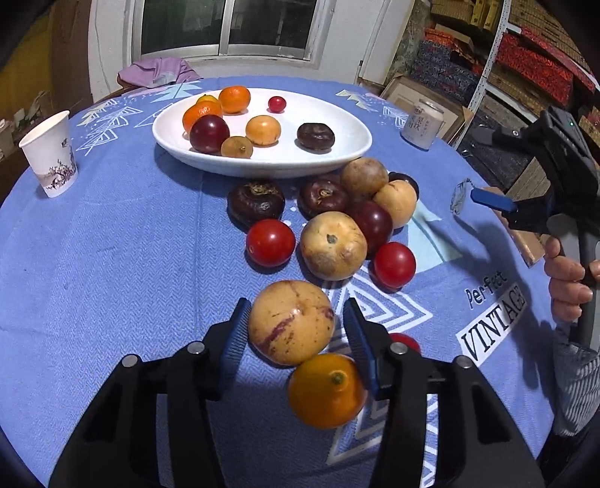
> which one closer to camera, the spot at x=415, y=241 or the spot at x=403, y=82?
the spot at x=415, y=241
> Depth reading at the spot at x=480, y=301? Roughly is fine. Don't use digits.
one hundred sixty-four millimetres
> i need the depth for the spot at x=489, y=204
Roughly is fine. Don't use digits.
one hundred eighty-six millimetres
